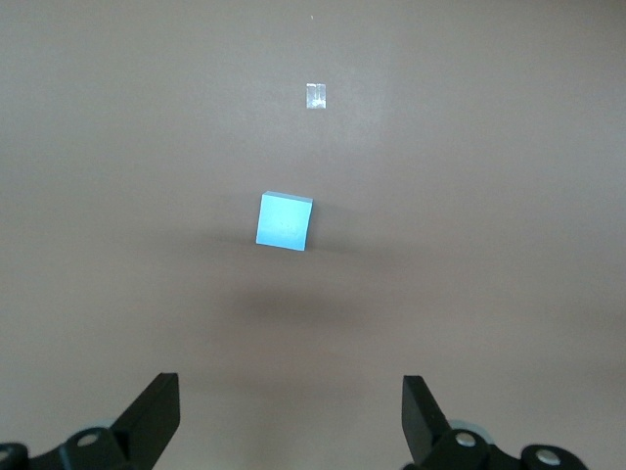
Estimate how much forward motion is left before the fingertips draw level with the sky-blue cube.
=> It's 29.8 centimetres.
